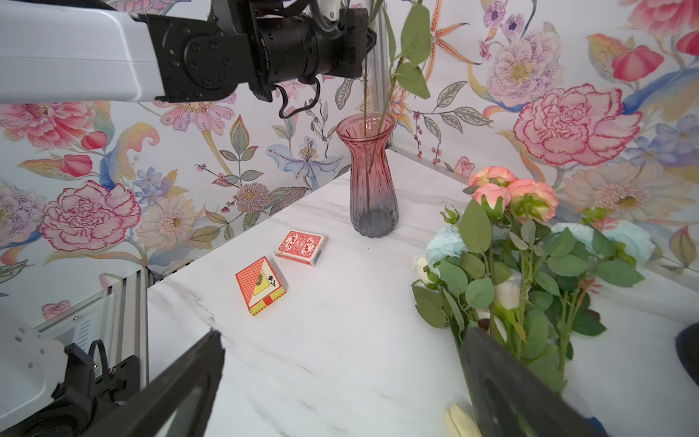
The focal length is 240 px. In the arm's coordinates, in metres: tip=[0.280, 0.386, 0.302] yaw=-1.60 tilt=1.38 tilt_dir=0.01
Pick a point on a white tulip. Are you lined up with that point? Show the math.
White tulip: at (462, 424)
Where the gripper would land if lowered straight down: below the picture
Gap right in the picture ≈ 0.089 m
Gap up in the picture ≈ 0.034 m
Picture right, in the arm's axes = (cos(yaw), sin(yaw)) = (cos(-1.60), sin(-1.60)) = (-0.029, -1.000)
Picture up, in the arm's axes = (-sin(yaw), cos(yaw)) = (1.000, -0.029)
Move = gap right · picture right + gap up · picture up = 0.089 · (-0.029, -1.000) + 0.034 · (1.000, -0.029) = (0.031, -0.090) m
New position = tip + move = (0.280, 0.386) + (0.031, -0.090) = (0.311, 0.296) m
Length of the move = √(0.031² + (-0.090)²) = 0.095 m
Lined up (within 0.02 m)? 0.095 ≥ 0.02, so no
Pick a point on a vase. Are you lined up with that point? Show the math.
Vase: at (372, 193)
Where the gripper would land if lowered straight down: below the picture
Gap right in the picture ≈ 0.026 m
Gap up in the picture ≈ 0.332 m
Picture right, in the arm's axes = (cos(yaw), sin(yaw)) = (cos(-1.60), sin(-1.60)) = (-0.029, -1.000)
Picture up, in the arm's axes = (-sin(yaw), cos(yaw)) = (1.000, -0.029)
Move = gap right · picture right + gap up · picture up = 0.026 · (-0.029, -1.000) + 0.332 · (1.000, -0.029) = (0.331, -0.036) m
New position = tip + move = (0.280, 0.386) + (0.331, -0.036) = (0.611, 0.350) m
Length of the move = √(0.331² + (-0.036)²) = 0.333 m
Lined up (within 0.02 m)? 0.333 ≥ 0.02, so no
